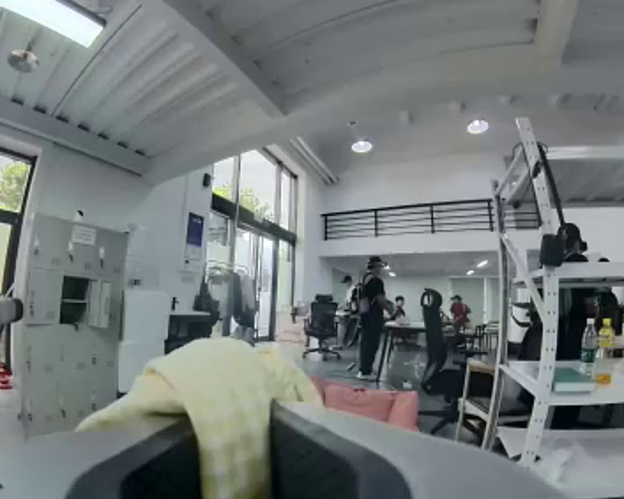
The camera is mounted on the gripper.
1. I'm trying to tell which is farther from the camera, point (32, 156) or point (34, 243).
point (32, 156)
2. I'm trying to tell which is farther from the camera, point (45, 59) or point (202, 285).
point (202, 285)
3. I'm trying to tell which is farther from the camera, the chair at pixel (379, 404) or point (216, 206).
point (216, 206)
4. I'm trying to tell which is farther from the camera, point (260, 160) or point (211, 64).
point (260, 160)
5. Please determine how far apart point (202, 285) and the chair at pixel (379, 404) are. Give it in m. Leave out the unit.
3.12
